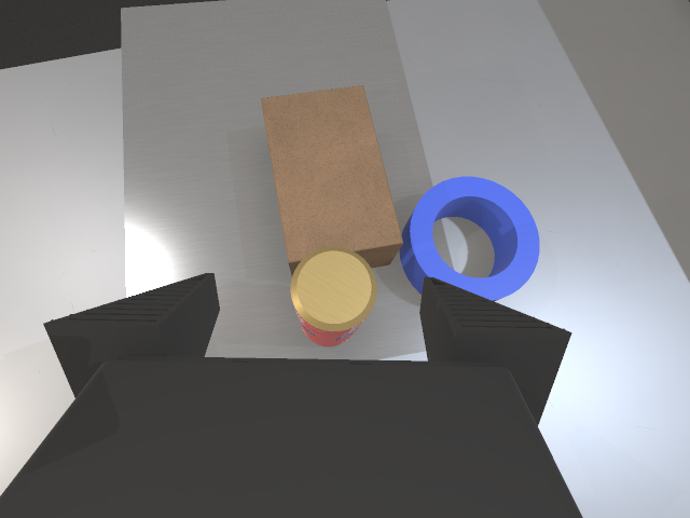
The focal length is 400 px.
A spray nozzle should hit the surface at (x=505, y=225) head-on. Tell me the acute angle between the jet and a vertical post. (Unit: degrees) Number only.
90

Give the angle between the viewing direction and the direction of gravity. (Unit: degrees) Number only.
17

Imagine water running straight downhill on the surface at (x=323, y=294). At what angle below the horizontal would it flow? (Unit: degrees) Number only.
0

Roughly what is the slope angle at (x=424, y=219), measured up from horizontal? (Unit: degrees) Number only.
0

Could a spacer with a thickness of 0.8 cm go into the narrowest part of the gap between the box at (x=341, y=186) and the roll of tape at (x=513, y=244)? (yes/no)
Yes

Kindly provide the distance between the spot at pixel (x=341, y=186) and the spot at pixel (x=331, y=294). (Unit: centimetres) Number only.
12.5

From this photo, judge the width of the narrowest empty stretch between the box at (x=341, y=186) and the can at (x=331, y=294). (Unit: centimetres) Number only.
1.3

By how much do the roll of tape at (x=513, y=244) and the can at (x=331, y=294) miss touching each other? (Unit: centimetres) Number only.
5.8

